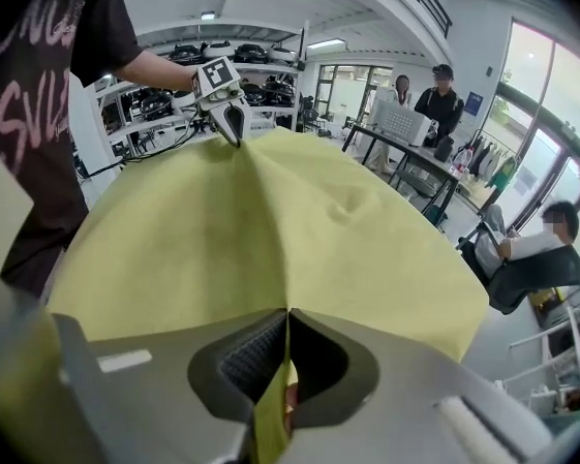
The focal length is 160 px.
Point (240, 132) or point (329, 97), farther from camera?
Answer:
point (329, 97)
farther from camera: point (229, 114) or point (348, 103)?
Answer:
point (348, 103)
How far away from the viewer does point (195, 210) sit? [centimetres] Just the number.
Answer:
19.2
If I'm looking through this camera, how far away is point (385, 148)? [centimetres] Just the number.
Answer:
198.2
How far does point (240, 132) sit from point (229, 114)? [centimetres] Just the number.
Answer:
5.8
